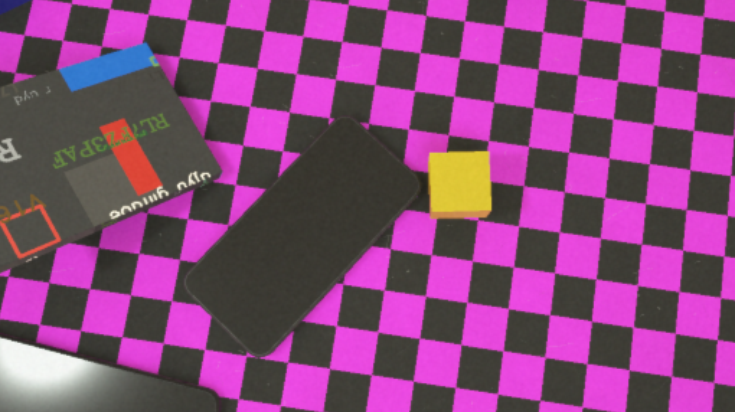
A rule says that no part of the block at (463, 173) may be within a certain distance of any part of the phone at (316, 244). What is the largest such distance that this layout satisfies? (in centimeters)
0.5 centimetres
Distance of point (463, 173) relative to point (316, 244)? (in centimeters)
10.3 centimetres
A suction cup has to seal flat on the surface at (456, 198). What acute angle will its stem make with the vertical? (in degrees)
0°
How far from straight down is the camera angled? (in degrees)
8°
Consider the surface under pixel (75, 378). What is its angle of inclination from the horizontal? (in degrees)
0°
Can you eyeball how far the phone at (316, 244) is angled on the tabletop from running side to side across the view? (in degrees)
47°
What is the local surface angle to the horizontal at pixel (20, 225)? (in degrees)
29°
